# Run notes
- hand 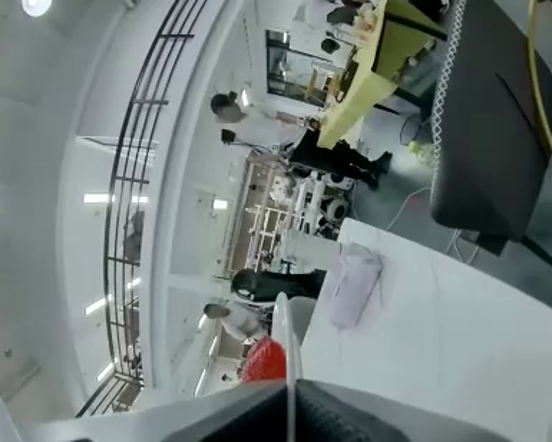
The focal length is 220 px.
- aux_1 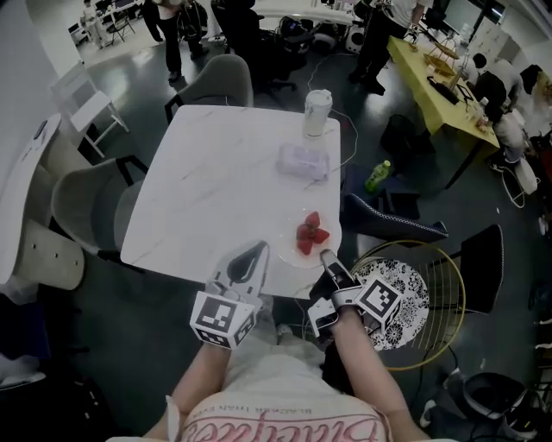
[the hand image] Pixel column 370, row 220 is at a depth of 2.21 m.
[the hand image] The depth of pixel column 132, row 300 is 3.55 m.
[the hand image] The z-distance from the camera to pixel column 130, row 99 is 3.27 m.
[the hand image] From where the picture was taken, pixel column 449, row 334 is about 0.19 m away.
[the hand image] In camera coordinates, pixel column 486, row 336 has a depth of 0.14 m.
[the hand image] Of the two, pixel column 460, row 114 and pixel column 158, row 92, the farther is pixel column 158, row 92.
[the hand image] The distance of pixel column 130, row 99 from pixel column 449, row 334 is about 4.66 m.
